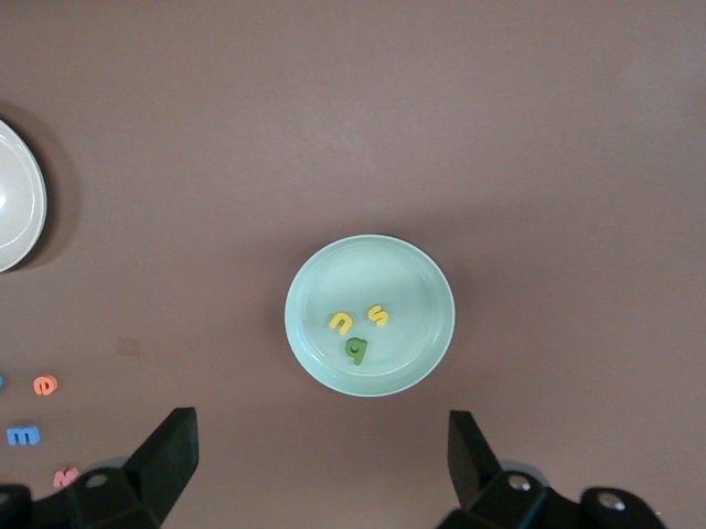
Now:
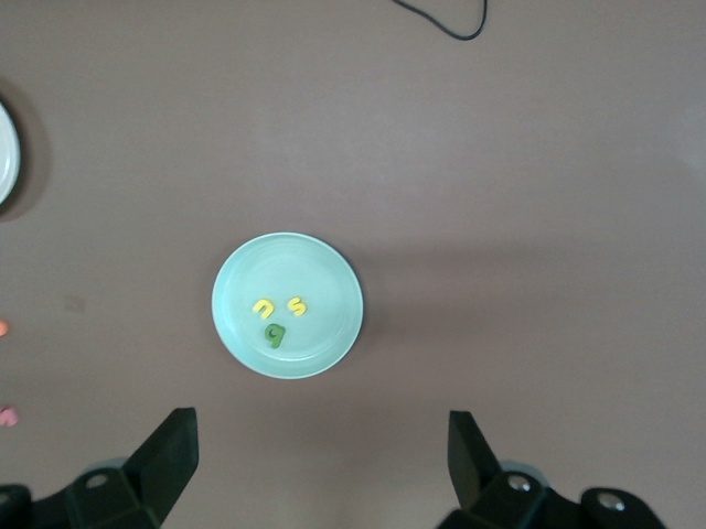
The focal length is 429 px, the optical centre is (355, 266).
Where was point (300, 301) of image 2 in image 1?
[381, 309]
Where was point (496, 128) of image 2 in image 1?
[580, 86]
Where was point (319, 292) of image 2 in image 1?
[401, 296]
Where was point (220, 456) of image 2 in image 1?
[309, 488]
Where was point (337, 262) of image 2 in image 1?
[419, 261]
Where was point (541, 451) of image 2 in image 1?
[660, 435]
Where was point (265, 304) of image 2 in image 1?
[342, 318]
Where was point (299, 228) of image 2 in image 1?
[370, 228]
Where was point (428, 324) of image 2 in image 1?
[524, 315]
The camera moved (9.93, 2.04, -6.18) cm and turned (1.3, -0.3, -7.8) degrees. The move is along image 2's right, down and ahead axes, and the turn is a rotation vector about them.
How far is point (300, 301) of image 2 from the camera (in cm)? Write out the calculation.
In image 1: (381, 309)
Lens distortion: small
Corrected for the turn = (381, 309) rotated by (-1.3, 0.3, 7.8) degrees = (377, 322)
Disparity in x = 377 - 300 = 77 px
Pixels from centre = 377 - 355 = 22 px
Depth = (focal length * move right - pixels from centre * move ahead) / disparity = (429 * 9.93 - 22 * (-6.18)) / 77 = (4259.97 - (-135.96)) / 77 = 4395.93 / 77 = 57.1 cm
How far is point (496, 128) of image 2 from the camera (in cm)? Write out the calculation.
In image 1: (580, 86)
Lens distortion: small
Corrected for the turn = (580, 86) rotated by (-1.3, 0.3, 7.8) degrees = (603, 129)
Disparity in x = 603 - 496 = 107 px
Pixels from centre = 603 - 355 = 248 px
Depth = (focal length * move right - pixels from centre * move ahead) / disparity = (429 * 9.93 - 248 * (-6.18)) / 107 = (4259.97 - (-1532.64)) / 107 = 5792.61 / 107 = 54.1 cm
